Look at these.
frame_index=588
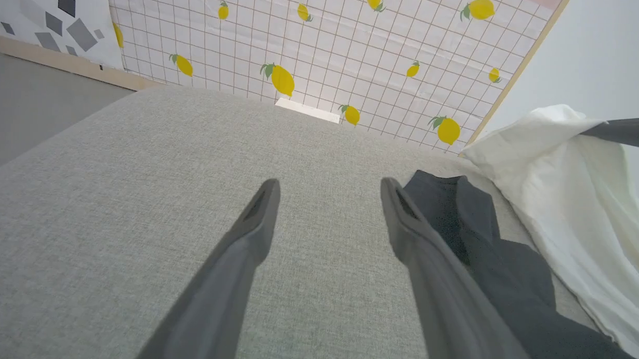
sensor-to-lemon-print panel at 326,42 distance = 75.3 cm
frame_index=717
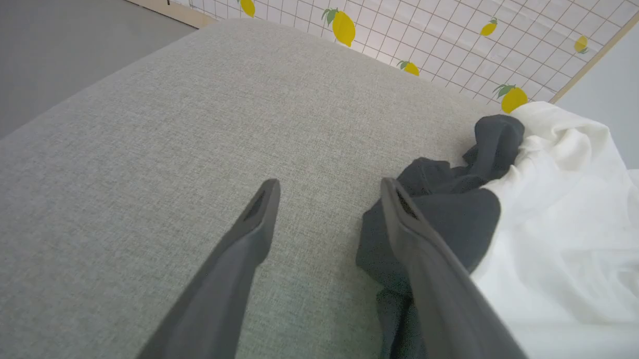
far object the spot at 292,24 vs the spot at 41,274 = The spot at 292,24
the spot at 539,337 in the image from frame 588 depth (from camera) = 17.2 cm
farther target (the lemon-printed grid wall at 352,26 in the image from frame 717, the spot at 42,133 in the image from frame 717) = The lemon-printed grid wall at 352,26 in the image from frame 717
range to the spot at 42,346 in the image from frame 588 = 12.5 cm
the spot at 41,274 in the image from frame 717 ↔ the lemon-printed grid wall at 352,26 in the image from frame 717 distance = 88.8 cm
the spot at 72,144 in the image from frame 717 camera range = 17.1 cm
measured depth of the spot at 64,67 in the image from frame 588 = 92.4 cm
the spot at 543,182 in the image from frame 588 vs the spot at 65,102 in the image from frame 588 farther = The spot at 65,102 in the image from frame 588
